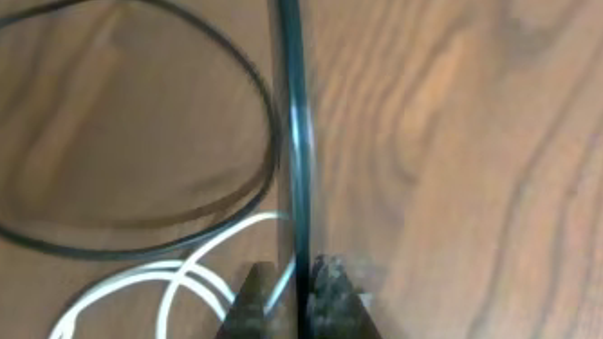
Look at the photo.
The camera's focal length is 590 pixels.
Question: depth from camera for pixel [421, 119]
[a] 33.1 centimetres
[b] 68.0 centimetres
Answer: [a] 33.1 centimetres

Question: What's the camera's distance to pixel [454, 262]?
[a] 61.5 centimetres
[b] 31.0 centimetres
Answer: [b] 31.0 centimetres

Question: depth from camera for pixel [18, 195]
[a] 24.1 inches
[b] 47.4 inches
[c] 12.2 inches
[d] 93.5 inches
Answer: [c] 12.2 inches

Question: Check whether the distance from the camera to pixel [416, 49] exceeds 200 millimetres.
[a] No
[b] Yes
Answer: [b] Yes

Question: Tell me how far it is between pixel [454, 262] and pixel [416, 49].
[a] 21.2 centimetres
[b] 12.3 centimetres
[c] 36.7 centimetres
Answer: [b] 12.3 centimetres

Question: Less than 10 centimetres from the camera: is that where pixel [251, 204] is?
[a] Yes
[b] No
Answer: [b] No

